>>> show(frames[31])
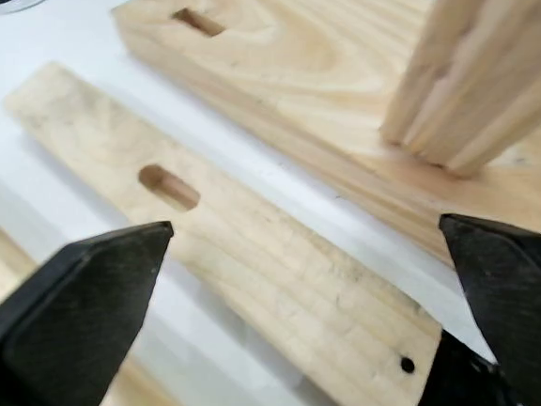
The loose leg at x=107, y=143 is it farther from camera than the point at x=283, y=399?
Yes
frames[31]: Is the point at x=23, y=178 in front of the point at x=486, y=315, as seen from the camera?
No
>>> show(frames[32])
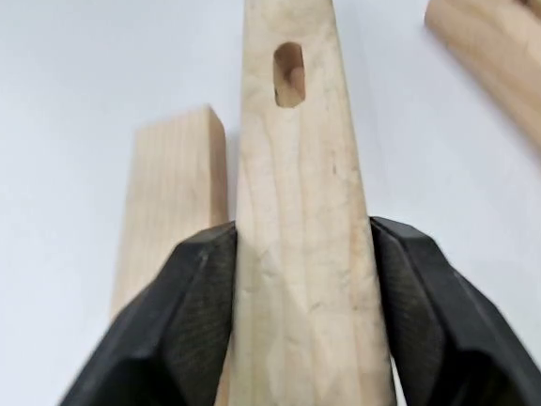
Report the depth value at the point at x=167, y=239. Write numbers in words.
Twelve centimetres
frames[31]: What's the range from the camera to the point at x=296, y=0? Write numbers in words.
Nineteen centimetres
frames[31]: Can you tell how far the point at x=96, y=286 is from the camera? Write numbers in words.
Six centimetres
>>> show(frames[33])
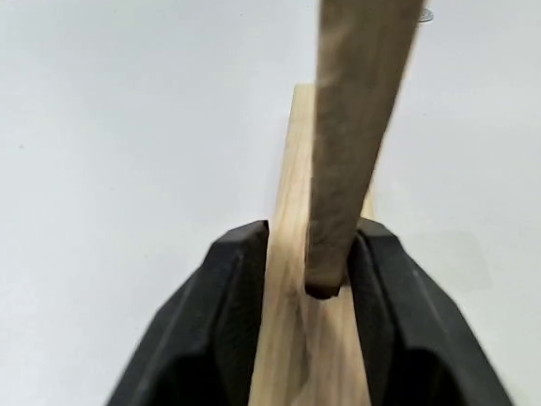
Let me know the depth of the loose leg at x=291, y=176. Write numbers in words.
Thirteen centimetres
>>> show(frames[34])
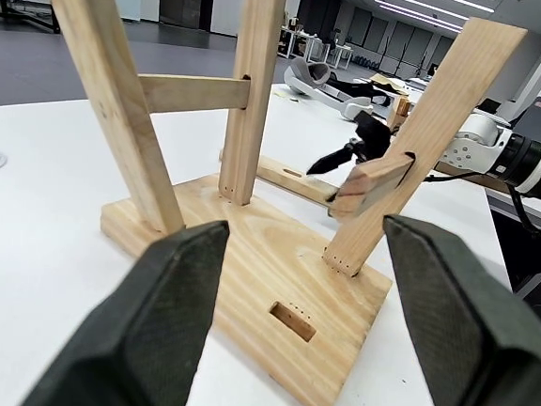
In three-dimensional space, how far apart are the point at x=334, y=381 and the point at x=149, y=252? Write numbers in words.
Sixteen centimetres
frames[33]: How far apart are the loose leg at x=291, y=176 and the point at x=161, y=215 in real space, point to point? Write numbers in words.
Seven centimetres
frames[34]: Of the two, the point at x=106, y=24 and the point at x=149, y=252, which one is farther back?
The point at x=106, y=24
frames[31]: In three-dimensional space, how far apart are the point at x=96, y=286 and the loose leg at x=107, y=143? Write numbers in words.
Nine centimetres
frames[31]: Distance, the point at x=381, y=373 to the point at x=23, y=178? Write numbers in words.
Eighteen centimetres
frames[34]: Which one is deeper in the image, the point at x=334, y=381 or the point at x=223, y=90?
The point at x=223, y=90
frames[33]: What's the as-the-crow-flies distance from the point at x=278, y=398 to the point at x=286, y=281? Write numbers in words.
Three centimetres
